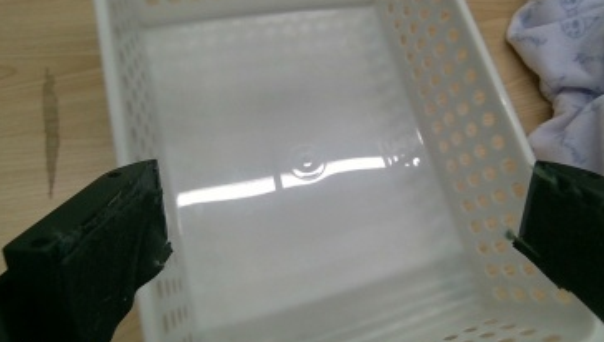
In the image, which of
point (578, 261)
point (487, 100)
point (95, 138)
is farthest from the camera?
point (95, 138)

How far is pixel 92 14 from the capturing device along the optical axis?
26.6 centimetres

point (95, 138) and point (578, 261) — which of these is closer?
point (578, 261)

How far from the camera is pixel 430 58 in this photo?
255 mm

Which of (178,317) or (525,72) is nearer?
(178,317)

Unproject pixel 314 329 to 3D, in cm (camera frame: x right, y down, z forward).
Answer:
(0.8, 10.0, 22.9)

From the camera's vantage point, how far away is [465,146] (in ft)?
0.788

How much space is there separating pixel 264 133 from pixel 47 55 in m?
0.161

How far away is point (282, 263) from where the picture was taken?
237 millimetres

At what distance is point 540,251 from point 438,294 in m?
0.183

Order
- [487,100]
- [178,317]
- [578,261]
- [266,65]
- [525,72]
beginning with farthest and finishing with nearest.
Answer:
1. [525,72]
2. [266,65]
3. [487,100]
4. [178,317]
5. [578,261]

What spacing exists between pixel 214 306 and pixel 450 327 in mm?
155

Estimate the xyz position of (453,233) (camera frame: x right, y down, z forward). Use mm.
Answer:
(111, 45, 262)

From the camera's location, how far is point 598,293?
7.1 centimetres

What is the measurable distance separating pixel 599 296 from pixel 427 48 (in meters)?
0.220

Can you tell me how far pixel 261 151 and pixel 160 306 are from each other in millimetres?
125

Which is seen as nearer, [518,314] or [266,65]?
[518,314]

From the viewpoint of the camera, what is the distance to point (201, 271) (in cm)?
22.7

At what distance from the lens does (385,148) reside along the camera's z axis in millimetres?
274

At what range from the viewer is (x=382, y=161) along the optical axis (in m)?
0.270

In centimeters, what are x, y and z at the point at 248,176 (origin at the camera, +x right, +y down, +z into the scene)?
(-3.7, 0.4, 24.9)

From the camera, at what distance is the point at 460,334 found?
23.1 centimetres

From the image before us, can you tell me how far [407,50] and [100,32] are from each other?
0.688 ft
